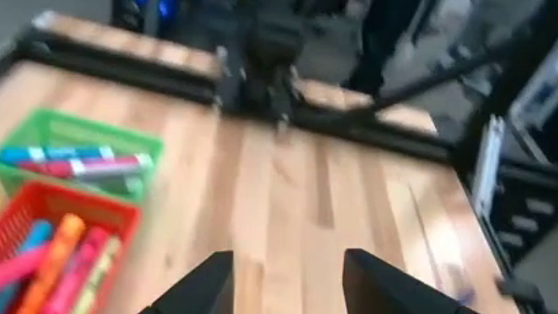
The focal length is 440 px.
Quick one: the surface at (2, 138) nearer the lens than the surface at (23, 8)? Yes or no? yes
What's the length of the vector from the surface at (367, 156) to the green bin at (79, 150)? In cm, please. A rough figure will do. 44 cm
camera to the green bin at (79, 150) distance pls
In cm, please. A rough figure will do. 47 cm
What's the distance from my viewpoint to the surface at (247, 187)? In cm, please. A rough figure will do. 58 cm
